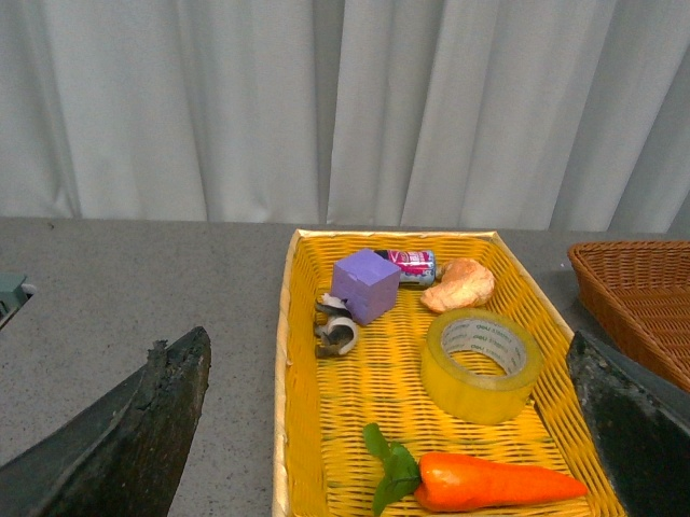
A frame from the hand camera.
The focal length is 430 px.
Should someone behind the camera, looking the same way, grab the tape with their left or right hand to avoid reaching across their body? right
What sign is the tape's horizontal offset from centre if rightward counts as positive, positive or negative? positive
